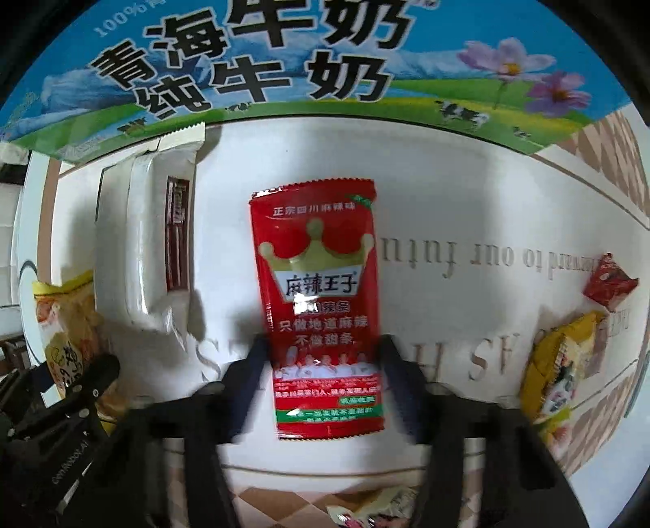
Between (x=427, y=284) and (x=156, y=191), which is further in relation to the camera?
(x=427, y=284)

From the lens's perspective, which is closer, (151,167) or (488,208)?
(151,167)

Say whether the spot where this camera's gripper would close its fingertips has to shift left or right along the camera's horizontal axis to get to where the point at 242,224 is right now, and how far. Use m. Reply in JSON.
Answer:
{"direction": "left", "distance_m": 0.046}

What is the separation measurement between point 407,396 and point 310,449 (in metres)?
0.11

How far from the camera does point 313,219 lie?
0.11 meters

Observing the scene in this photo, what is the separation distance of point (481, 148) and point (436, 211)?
0.06 metres

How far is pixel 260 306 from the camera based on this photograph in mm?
132

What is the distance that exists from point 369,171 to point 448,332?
0.342 feet

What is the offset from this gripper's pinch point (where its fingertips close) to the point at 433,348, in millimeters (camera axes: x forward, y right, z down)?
(7, 63, 7)

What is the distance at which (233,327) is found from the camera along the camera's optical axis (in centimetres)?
13.4

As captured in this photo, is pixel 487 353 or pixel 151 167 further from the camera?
pixel 487 353

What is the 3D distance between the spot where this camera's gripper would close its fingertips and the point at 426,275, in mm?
67

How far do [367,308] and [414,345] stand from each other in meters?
0.05

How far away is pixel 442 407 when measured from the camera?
0.07m

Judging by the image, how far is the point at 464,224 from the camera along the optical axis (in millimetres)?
130

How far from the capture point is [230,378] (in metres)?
0.08

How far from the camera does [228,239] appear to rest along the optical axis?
0.13 meters

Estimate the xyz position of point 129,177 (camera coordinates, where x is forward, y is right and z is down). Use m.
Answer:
(0.091, -0.099, -0.049)

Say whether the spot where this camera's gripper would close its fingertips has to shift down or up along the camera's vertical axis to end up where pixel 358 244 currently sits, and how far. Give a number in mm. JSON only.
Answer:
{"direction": "up", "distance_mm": 50}

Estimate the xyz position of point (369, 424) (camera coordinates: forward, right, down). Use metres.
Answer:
(0.113, 0.023, 0.078)

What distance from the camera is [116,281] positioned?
9.7cm

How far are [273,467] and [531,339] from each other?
0.21 metres

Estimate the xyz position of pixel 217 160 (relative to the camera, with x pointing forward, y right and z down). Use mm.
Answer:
(125, -62, -66)

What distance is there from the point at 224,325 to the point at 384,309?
0.09 meters

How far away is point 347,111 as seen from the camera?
0.11m
